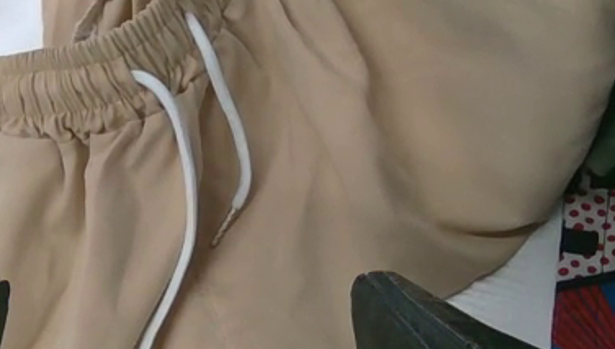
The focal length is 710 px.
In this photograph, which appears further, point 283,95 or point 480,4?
point 283,95

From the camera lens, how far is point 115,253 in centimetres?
27.2

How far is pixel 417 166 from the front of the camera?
31.5 centimetres

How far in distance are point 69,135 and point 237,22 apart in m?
0.089

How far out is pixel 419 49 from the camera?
12.60 inches

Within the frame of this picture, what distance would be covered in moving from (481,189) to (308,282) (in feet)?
0.265

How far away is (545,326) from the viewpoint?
0.315 meters

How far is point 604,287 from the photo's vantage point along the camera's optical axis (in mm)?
311

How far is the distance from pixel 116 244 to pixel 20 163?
2.37 inches

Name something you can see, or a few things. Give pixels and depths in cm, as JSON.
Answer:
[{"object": "tan shorts", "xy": [318, 89], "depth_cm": 30.6}]

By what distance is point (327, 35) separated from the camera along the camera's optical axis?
1.024ft

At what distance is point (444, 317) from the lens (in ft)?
0.393

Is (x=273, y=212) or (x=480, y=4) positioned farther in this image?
(x=273, y=212)

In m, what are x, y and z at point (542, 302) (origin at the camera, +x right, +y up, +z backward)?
(0.097, -0.054, -0.317)

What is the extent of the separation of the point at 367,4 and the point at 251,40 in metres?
0.055

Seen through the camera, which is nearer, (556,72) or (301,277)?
(556,72)

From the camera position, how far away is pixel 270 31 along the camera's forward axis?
31.4cm

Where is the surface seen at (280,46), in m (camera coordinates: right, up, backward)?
(-0.013, 0.056, -0.313)
